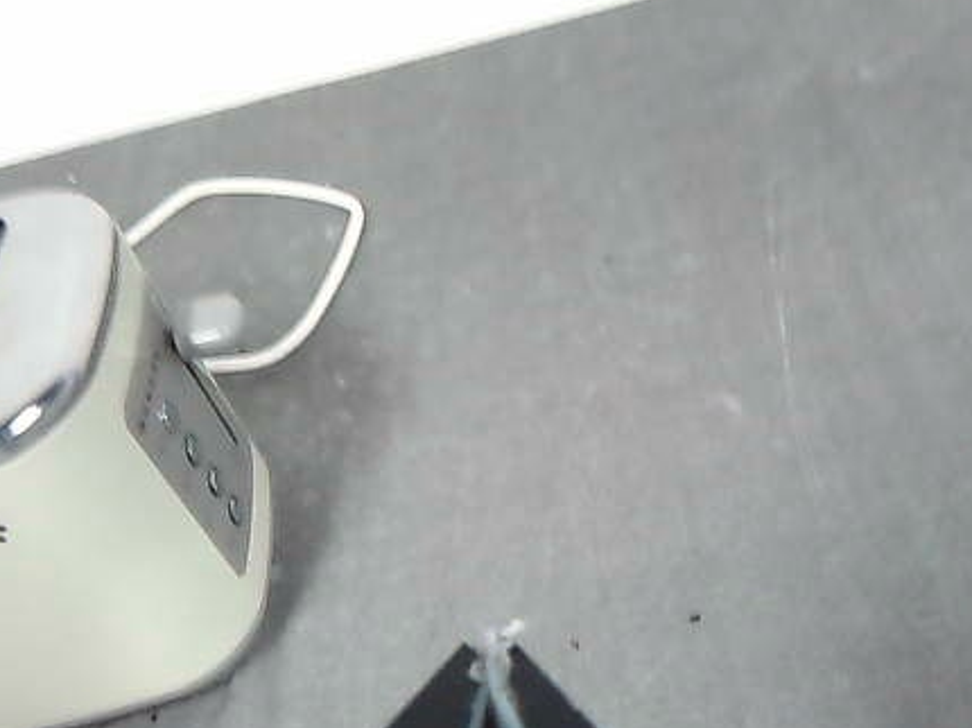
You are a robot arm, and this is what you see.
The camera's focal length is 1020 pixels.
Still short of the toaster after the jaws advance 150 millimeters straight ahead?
Yes
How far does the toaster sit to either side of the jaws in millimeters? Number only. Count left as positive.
+164
